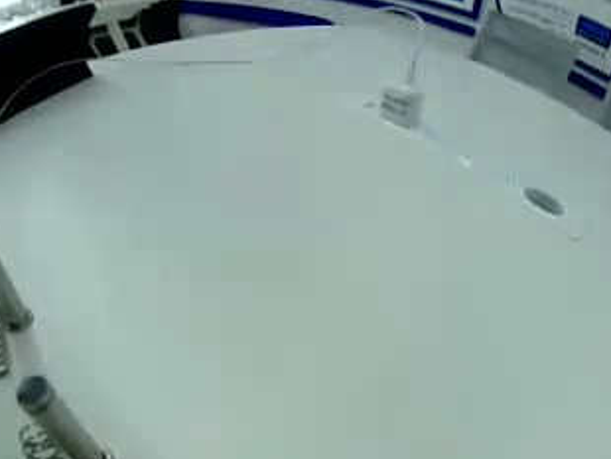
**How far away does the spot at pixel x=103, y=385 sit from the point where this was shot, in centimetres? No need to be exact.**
about 16cm

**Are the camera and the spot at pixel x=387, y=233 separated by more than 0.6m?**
no

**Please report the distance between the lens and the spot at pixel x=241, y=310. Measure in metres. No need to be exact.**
about 0.20m

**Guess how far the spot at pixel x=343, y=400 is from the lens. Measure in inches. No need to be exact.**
about 6in

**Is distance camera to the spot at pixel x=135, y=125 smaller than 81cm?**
yes

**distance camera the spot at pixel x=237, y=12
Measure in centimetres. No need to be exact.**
about 318cm

